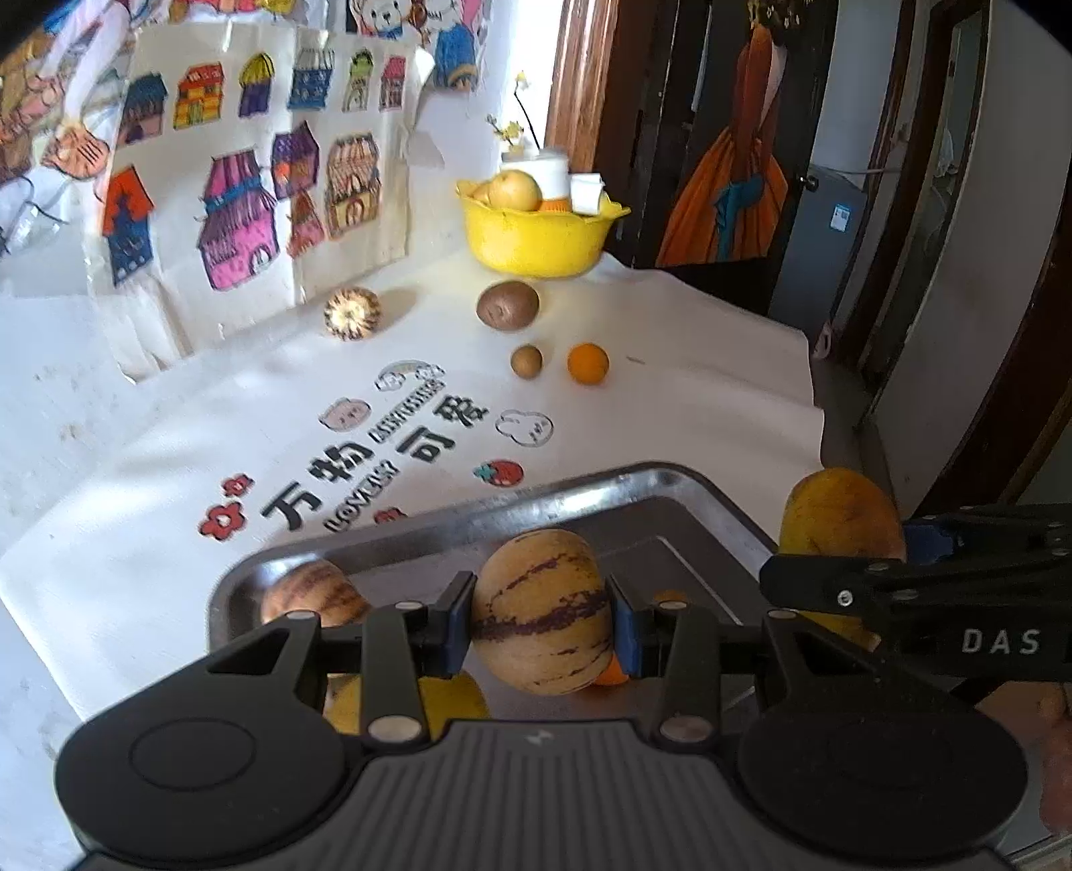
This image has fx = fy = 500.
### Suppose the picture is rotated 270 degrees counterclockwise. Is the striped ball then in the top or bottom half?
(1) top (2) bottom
1

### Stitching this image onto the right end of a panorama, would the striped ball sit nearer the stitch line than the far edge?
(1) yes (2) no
1

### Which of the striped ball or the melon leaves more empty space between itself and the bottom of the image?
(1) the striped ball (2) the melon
1

